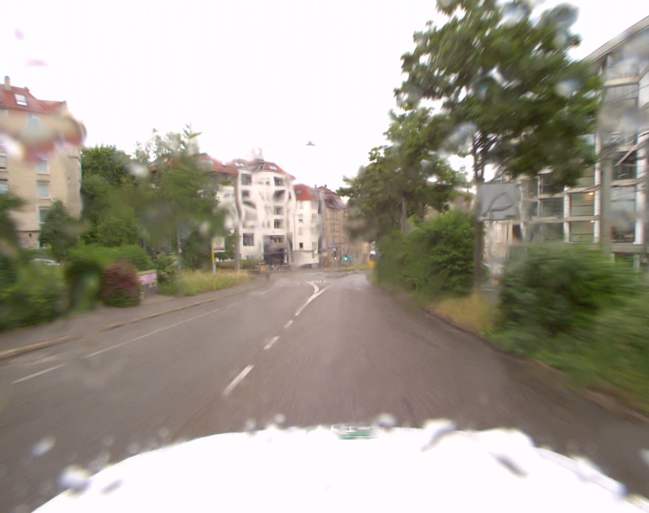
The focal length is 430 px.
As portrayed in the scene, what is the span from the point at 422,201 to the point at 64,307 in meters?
15.2

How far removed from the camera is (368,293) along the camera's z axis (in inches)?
951

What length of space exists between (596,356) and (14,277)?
12.7 m

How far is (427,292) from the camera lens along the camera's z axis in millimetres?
14759

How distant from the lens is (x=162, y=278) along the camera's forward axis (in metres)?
22.9

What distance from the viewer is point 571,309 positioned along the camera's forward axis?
6659 mm

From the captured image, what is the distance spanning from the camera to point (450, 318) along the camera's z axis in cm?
1161

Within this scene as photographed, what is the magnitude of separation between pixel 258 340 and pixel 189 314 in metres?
7.23

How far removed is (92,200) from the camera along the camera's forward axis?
66856mm

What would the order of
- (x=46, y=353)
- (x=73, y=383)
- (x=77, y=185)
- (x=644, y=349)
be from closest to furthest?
(x=644, y=349) → (x=73, y=383) → (x=46, y=353) → (x=77, y=185)

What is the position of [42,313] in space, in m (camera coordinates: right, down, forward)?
(-7.61, 1.54, 11.96)

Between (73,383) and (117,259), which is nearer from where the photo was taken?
(73,383)

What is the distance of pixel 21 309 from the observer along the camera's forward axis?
11102mm

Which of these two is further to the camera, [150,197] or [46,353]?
[150,197]

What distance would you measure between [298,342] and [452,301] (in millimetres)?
5284

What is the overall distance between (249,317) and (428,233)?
259 inches

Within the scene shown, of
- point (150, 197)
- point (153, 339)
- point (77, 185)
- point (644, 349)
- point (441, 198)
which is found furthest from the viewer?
point (77, 185)

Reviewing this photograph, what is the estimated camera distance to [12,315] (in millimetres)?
10794

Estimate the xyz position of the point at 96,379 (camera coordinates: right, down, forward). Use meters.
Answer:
(-3.30, 1.76, 6.39)

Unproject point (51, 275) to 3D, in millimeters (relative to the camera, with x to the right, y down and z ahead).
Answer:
(-9257, 668, 15061)

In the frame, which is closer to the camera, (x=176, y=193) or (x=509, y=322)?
(x=509, y=322)

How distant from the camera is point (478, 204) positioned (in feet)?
31.8

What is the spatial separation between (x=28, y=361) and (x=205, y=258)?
30.6m
